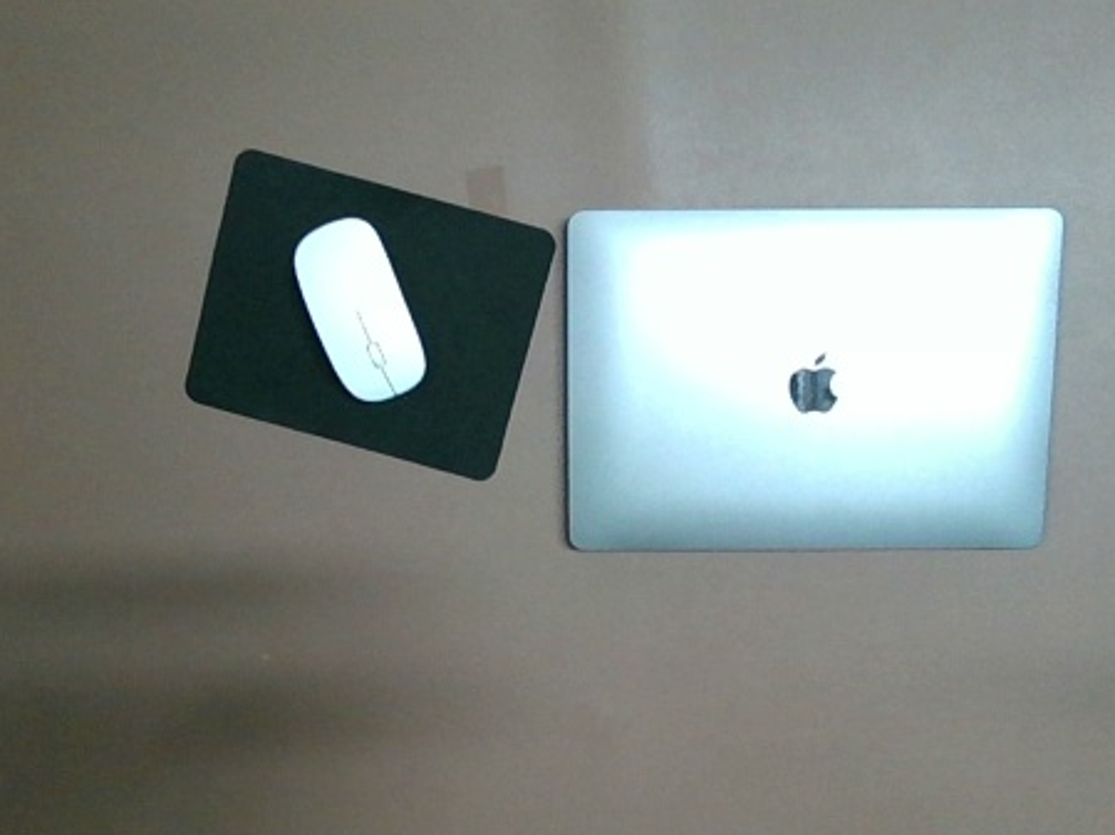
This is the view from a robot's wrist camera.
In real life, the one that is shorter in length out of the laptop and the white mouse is the white mouse.
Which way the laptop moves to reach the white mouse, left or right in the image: left.
